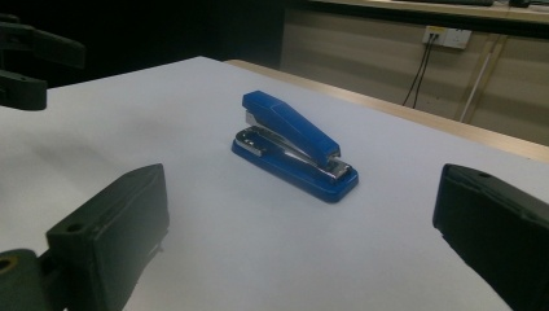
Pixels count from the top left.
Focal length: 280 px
Operator: Measure the width of the blue stapler from the image.
Robot: 5.8 centimeters
Operator: Give the true size of the blue stapler along its longest axis.
Robot: 13.0 centimeters
